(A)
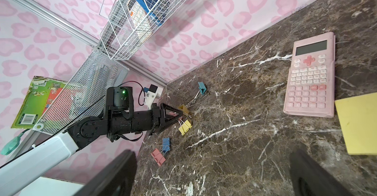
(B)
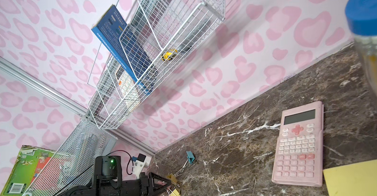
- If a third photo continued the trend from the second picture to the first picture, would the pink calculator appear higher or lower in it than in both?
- higher
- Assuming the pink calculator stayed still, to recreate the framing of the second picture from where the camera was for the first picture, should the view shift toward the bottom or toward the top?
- toward the top
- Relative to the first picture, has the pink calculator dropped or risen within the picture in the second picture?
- dropped
